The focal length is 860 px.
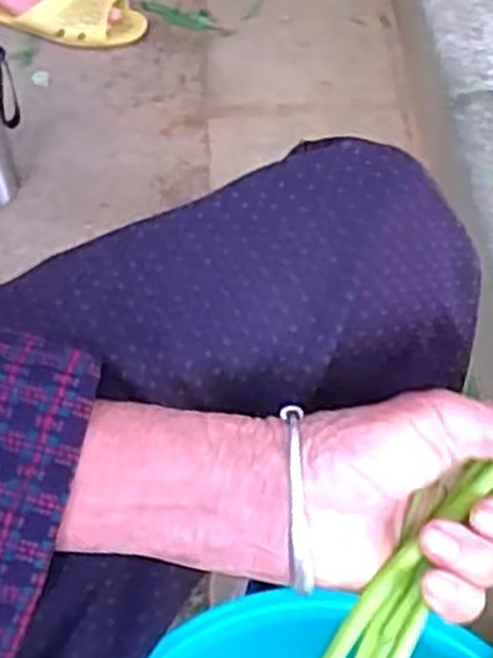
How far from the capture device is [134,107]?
1.00 metres

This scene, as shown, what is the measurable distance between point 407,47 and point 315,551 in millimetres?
900

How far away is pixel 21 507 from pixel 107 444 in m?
0.03

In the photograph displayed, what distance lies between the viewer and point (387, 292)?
1.078ft

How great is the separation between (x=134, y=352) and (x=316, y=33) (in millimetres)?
841

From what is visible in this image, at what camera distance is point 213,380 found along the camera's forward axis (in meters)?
0.32

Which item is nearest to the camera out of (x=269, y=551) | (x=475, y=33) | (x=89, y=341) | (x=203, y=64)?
(x=269, y=551)

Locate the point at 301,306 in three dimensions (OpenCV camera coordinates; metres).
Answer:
(0.021, -0.009, 0.319)

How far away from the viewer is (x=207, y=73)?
40.48 inches

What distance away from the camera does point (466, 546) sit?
301 mm

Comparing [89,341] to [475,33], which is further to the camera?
[475,33]

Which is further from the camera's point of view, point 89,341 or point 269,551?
point 89,341

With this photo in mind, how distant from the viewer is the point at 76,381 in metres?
0.29

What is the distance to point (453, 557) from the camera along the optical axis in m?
0.30

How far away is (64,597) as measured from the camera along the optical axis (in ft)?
1.14

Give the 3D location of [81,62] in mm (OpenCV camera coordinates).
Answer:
(-204, -331, 1050)

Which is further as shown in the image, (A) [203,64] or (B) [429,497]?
(A) [203,64]

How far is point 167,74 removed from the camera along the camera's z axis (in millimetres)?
1029

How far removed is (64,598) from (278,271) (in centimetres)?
15.6

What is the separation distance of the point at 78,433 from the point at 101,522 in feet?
0.10

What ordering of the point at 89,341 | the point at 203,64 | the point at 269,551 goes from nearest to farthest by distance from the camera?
the point at 269,551 < the point at 89,341 < the point at 203,64

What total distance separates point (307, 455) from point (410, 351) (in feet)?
0.27

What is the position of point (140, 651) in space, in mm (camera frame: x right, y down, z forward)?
(-41, 126, 345)
